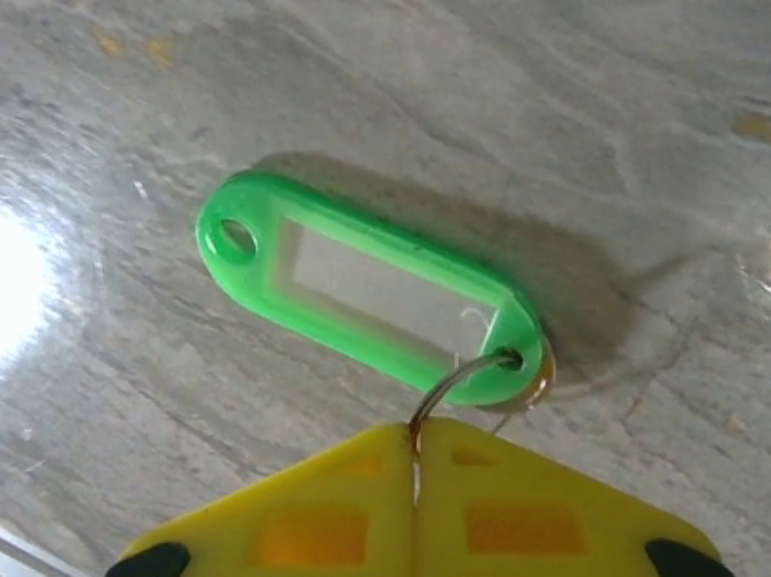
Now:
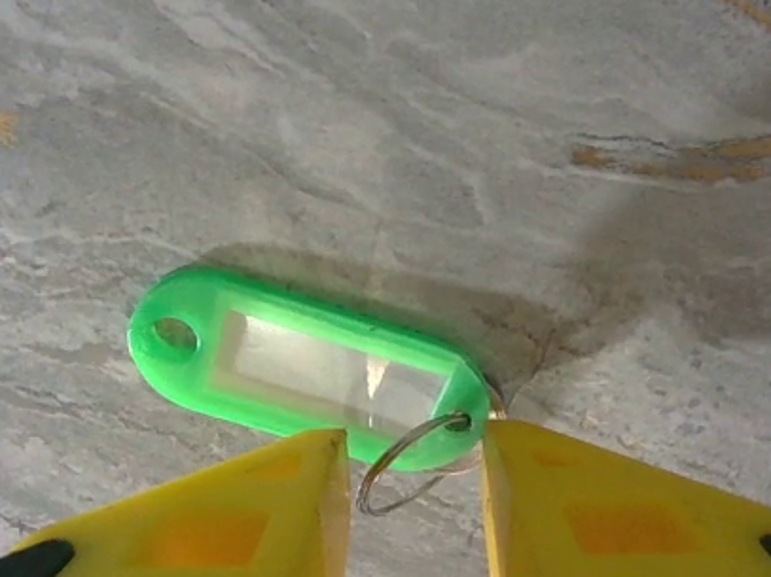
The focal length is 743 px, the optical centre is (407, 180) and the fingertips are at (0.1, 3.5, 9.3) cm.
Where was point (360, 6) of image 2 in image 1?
out of view
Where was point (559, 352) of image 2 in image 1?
[704, 342]
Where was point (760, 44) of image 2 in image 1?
out of view
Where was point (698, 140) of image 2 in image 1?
out of view
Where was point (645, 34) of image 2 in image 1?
out of view
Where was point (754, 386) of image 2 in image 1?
out of view
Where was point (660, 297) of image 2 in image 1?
out of view
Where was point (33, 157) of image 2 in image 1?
[185, 83]
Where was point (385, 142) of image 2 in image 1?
[519, 92]
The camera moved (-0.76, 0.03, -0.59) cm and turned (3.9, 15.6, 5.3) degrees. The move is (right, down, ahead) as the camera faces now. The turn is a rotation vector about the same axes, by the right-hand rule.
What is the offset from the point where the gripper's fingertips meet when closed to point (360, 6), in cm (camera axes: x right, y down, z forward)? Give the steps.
Match in image 1: out of view, so can't triangulate
Depth ≈ 7.5 cm
Right of the camera = (x - centre x) × depth / focal length = (360 - 407) × 7.5 / 743 = -0.5 cm
Down from the camera = (y - centre y) × depth / focal length = (6 - 180) × 7.5 / 743 = -1.8 cm
From the fingertips = (right, down, depth) - fingertips = (-0.5, -1.8, 7.5) - (0.1, 3.5, 9.3) = (-0.6, -5.3, -1.8) cm
Would closing now pinch that exact spot? no
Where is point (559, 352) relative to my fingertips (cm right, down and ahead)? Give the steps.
Match in image 1: (704, 342)
Lens distortion: small
With the camera's turn undone = (704, 342) rotated by (-3.9, -15.6, -5.3) degrees = (505, 365)
Parallax in x = 505 - 559 = -54 px
Pixels from centre = 505 - 407 = 98 px
Depth = (focal length × move right - pixels from centre × move ahead) / parallax = (743 × (-0.76) - 98 × (-0.59)) / (-54) = (-564.68 - (-57.82)) / (-54) = -506.86 / (-54) = 9.4 cm
Right of the camera = (x - centre x) × depth / focal length = (559 - 407) × 9.4 / 743 = 1.9 cm
Down from the camera = (y - centre y) × depth / focal length = (352 - 180) × 9.4 / 743 = 2.2 cm
From the fingertips = (right, down, depth) - fingertips = (1.9, 2.2, 9.4) - (0.1, 3.5, 9.3) = (1.8, -1.3, 0.1) cm
Would closing now pinch that exact spot? maybe
